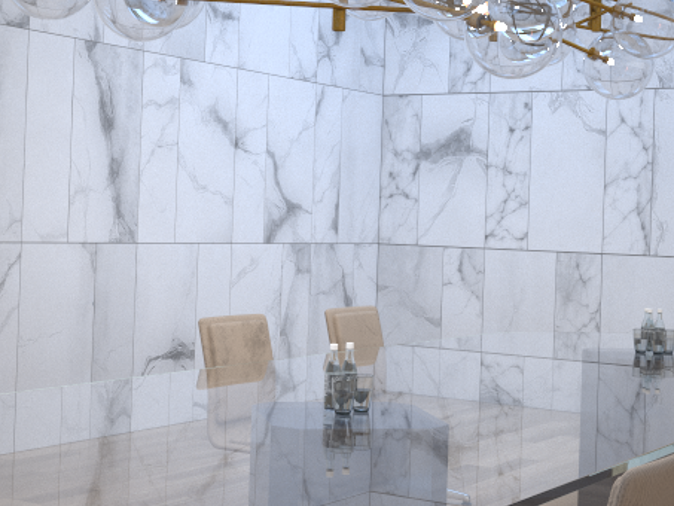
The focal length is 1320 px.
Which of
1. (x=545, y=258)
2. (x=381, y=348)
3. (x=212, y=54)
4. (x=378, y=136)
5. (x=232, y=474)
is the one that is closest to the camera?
(x=232, y=474)

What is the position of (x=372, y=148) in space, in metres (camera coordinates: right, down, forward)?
(0.30, -0.88, 10.97)

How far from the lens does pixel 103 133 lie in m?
8.29

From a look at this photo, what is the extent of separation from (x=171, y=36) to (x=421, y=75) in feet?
9.04

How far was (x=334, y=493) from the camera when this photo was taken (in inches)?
118

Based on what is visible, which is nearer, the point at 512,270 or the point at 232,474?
the point at 232,474

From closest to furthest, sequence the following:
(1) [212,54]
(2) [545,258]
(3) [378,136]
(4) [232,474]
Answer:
(4) [232,474]
(1) [212,54]
(2) [545,258]
(3) [378,136]

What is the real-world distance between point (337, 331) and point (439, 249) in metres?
4.22

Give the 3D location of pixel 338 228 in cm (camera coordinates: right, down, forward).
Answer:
(1, -20, 1058)

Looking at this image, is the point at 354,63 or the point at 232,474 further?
the point at 354,63

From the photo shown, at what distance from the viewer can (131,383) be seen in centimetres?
480

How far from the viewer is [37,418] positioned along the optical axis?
3924mm

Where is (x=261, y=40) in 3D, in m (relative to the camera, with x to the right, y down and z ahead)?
(-0.55, -1.55, 9.62)

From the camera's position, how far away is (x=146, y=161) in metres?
8.64

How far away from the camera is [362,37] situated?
1076cm

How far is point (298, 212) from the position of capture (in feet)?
33.2

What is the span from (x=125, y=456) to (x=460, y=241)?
749cm

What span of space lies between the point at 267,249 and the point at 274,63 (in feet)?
4.53

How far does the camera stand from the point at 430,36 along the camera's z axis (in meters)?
10.8

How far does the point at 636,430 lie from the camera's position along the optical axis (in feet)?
13.3

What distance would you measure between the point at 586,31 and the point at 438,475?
369 cm

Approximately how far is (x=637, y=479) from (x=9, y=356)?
5764 millimetres
